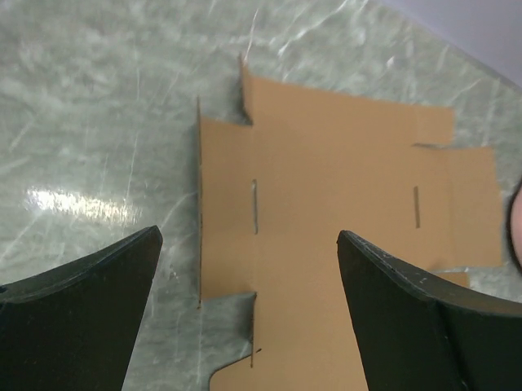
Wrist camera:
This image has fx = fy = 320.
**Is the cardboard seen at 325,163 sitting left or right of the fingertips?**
Right

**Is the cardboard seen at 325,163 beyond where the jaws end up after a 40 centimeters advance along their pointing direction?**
No

